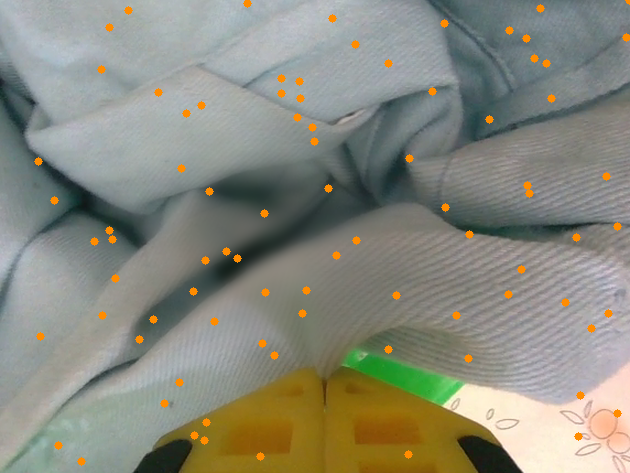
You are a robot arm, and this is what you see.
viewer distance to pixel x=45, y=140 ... 13.4 cm.
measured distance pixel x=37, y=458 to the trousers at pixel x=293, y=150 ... 11.4 cm.
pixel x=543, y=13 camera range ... 11.0 cm.
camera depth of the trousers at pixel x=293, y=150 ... 11.3 cm.
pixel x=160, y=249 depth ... 11.2 cm.
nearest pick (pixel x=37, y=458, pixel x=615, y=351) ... Pixel x=615, y=351.
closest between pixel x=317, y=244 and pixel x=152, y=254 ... Pixel x=317, y=244.
